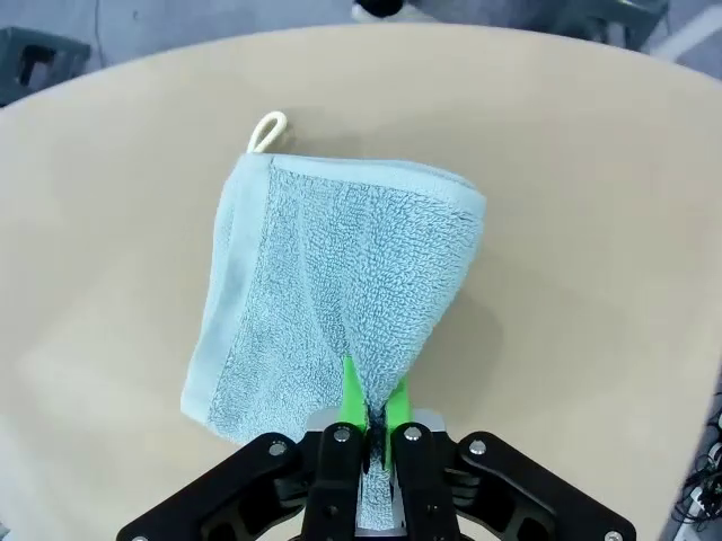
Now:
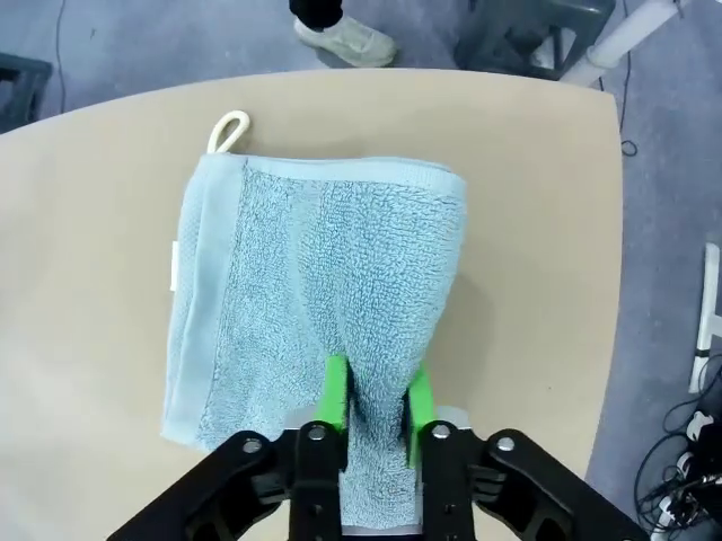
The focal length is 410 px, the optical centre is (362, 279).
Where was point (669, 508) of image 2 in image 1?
[700, 498]
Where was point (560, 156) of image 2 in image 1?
[689, 127]
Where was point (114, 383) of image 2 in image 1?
hidden
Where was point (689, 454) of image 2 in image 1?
[720, 445]
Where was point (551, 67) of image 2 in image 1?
hidden
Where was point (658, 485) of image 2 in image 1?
[690, 474]
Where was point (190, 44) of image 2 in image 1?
[239, 26]
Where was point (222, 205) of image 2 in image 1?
moved
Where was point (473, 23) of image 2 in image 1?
[531, 14]
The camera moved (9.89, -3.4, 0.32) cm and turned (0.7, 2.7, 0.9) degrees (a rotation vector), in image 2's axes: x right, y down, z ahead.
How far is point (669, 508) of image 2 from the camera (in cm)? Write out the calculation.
Match in image 1: (700, 498)
Lens distortion: too large to triangulate
Estimated depth ≈ 103.5 cm
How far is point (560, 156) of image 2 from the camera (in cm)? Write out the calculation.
Match in image 1: (689, 127)
Lens distortion: too large to triangulate
Estimated depth ≈ 21.0 cm
